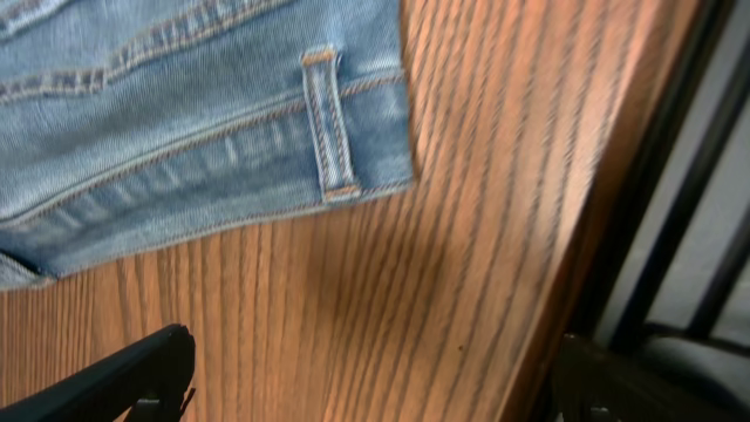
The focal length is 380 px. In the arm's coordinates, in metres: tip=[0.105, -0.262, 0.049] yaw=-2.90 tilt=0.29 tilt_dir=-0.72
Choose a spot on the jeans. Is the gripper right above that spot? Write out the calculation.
Jeans: at (204, 115)
Spot straight below the gripper: (394, 280)
Offset right in the picture ≈ -0.069 m
Offset up in the picture ≈ 0.057 m
Picture right, in the arm's axes = (cos(yaw), sin(yaw)) = (cos(-2.90), sin(-2.90)) = (-0.971, -0.239)
Picture up, in the arm's axes = (-sin(yaw), cos(yaw)) = (0.239, -0.971)
Move = offset right * picture right + offset up * picture up = -0.069 * (-0.971, -0.239) + 0.057 * (0.239, -0.971) = (0.081, -0.039) m
Goal = tip + move = (0.105, -0.262) + (0.081, -0.039) = (0.186, -0.301) m
Distance to move = sqrt(0.081^2 + (-0.039)^2) = 0.090 m
Lined up (within 0.02 m)? 0.090 >= 0.02, so no
